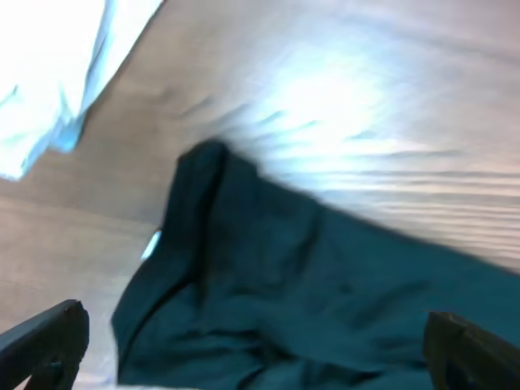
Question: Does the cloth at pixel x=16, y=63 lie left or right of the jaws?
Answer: left

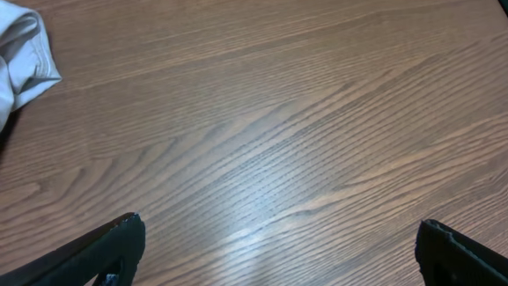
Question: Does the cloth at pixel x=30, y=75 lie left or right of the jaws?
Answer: left

